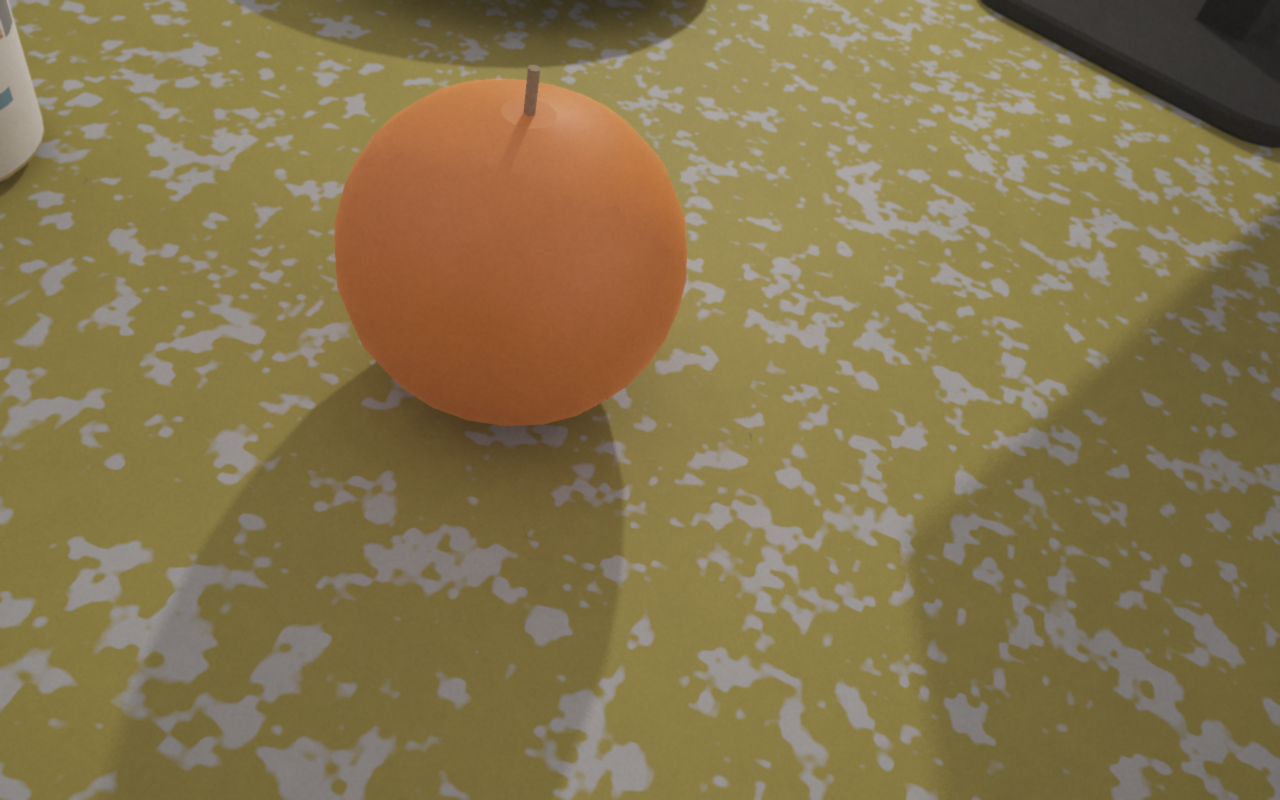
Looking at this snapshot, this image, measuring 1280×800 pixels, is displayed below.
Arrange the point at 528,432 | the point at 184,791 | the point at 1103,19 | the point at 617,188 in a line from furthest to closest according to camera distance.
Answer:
the point at 1103,19
the point at 528,432
the point at 617,188
the point at 184,791

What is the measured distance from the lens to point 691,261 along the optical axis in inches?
12.00

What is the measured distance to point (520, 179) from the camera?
19.6 cm

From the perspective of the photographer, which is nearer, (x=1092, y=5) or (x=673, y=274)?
(x=673, y=274)

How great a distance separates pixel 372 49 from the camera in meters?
0.358

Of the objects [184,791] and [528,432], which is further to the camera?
[528,432]

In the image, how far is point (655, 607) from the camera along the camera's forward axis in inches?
8.56

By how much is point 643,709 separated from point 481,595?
42mm

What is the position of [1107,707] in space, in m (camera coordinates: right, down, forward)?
(0.103, 0.068, 0.220)

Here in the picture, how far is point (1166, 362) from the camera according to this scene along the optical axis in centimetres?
31.1

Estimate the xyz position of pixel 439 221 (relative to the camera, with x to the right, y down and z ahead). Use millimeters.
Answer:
(-39, -35, 194)

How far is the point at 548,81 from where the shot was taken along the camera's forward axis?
364mm

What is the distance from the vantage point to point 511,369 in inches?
8.03

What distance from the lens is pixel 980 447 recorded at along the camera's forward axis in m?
0.270

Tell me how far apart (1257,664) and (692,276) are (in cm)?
17.6

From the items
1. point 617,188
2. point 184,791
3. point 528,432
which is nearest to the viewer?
point 184,791

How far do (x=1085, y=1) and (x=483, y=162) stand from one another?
1.344 ft

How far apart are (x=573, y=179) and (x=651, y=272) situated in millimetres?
26

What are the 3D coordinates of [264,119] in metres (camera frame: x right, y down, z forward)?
(-0.120, -0.089, 0.317)

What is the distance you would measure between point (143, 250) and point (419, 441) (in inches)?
3.89

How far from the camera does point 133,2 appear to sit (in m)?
0.352

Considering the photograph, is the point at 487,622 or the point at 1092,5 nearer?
the point at 487,622
